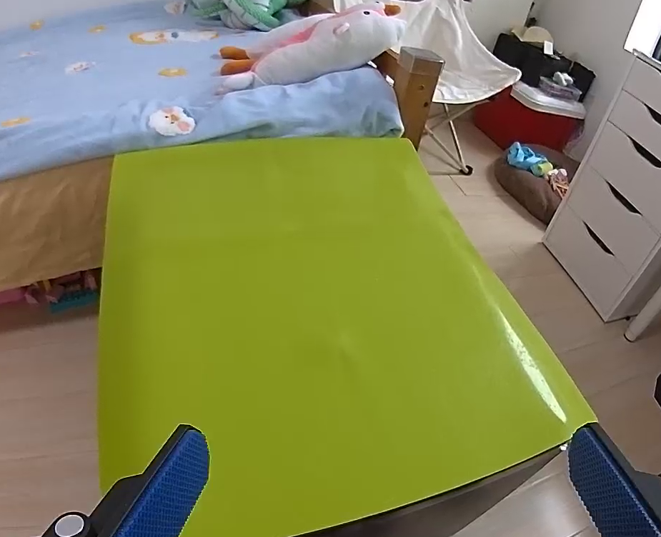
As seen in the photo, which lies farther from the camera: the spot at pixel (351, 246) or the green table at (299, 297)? spot at pixel (351, 246)
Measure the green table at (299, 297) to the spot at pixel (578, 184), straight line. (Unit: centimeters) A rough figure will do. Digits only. 103
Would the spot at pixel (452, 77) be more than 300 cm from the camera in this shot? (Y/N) N
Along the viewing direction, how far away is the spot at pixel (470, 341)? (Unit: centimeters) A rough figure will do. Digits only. 44
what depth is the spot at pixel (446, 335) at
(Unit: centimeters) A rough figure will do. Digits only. 44
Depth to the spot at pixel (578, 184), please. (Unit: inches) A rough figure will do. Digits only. 44
